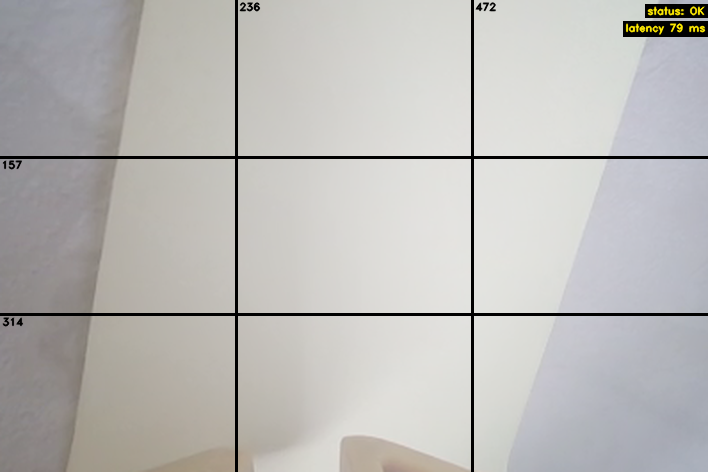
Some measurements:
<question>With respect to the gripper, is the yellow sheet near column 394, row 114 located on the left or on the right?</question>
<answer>right</answer>
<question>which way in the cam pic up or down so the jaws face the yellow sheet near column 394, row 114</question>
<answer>up</answer>
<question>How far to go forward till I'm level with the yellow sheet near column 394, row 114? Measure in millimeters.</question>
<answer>16</answer>
